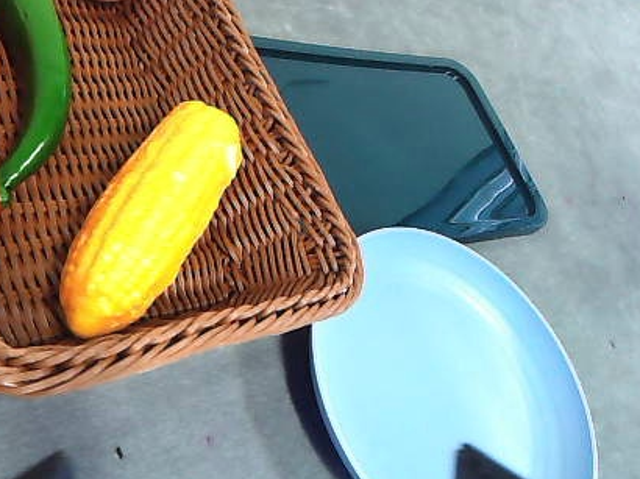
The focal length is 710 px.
**Suppose a fan blew on the yellow corn at 150,217 from the side that faces away from the centre of the picture. Which way would it get pushed, left or right?**
Right.

**Which way does the yellow corn at 150,217 travel if it's shoved outward, away from the photo's middle, right or left?**
Left.

